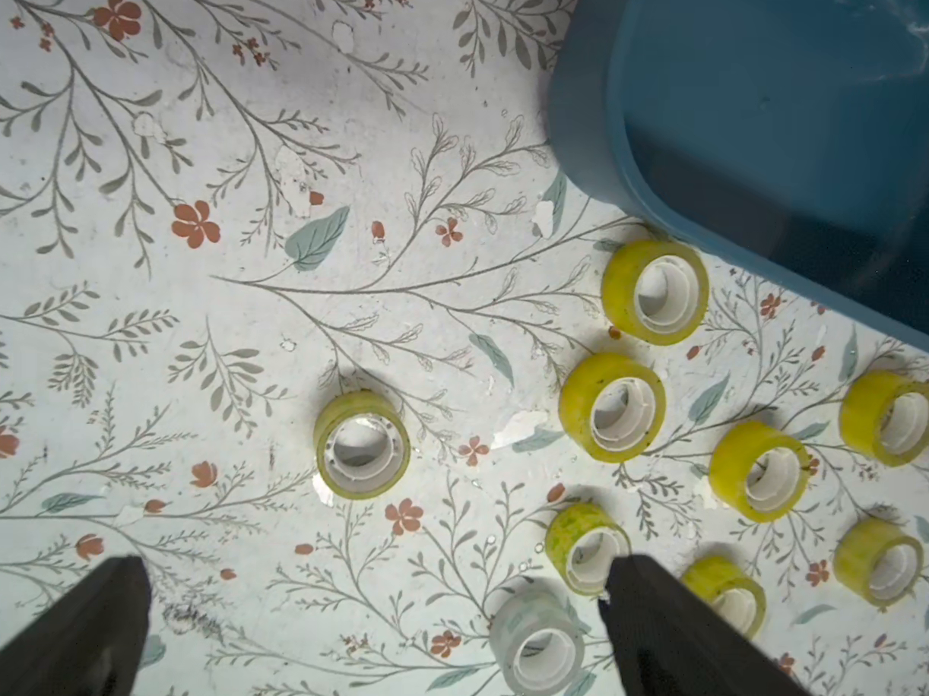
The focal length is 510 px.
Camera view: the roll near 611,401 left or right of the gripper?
right

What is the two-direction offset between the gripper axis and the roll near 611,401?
Right: 11.5 centimeters, then down: 8.0 centimeters.

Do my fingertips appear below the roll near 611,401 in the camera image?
Yes.

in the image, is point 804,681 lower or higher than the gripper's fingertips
Lower.

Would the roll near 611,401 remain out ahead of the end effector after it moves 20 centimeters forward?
No.

